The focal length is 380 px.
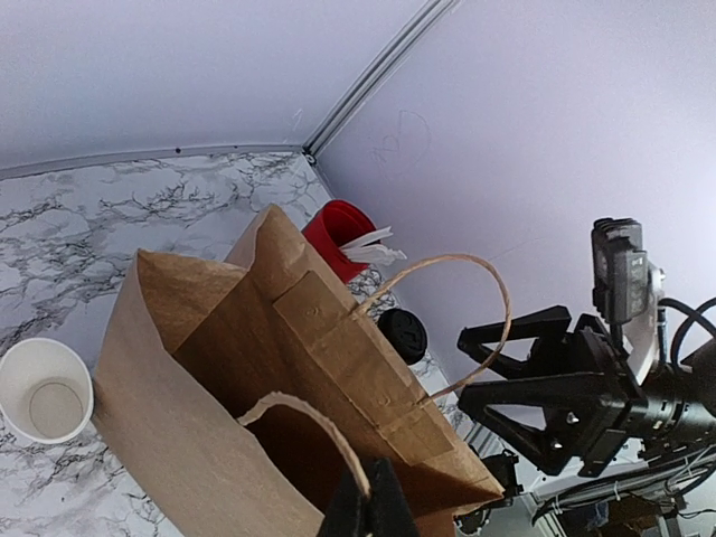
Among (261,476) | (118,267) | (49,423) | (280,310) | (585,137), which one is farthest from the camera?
(585,137)

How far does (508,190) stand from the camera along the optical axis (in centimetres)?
64.2

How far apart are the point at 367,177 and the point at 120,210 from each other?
518 millimetres

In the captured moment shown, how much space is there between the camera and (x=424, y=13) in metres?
0.618

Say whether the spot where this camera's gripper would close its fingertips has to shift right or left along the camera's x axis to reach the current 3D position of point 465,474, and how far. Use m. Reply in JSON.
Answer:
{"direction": "right", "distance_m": 0.060}

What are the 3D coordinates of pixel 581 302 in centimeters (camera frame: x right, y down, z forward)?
(38.9, 4.8, 60.3)

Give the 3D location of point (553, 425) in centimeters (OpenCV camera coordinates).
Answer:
(10.7, 8.5, 18.5)

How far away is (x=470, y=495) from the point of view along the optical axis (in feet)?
0.681

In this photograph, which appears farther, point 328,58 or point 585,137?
point 328,58

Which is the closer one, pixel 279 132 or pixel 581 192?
pixel 581 192

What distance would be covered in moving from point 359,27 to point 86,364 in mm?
685

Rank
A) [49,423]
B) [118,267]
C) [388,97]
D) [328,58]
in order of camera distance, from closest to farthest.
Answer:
1. [49,423]
2. [118,267]
3. [328,58]
4. [388,97]

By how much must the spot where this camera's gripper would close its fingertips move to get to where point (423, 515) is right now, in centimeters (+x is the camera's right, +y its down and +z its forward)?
(3.7, 10.1, 11.6)

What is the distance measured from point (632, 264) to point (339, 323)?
0.528 ft

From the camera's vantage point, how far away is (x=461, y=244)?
72.1 centimetres

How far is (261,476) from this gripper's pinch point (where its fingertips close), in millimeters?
93

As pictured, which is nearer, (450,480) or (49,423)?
(450,480)

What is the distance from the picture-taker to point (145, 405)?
19.9 centimetres

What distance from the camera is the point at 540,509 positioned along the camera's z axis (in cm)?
68.7

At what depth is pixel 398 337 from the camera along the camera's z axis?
1.725 feet

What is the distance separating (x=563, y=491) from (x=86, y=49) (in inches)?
45.78

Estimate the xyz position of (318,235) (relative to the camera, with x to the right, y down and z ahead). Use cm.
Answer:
(-6.3, -5.4, 50.0)

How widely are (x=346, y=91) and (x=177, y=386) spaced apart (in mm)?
749

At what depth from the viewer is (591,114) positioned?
51.8 cm

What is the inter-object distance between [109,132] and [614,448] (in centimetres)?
70.6

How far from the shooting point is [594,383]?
171 mm

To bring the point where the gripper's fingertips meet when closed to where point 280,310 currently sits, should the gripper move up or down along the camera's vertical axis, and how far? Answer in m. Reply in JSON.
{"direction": "up", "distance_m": 0.034}
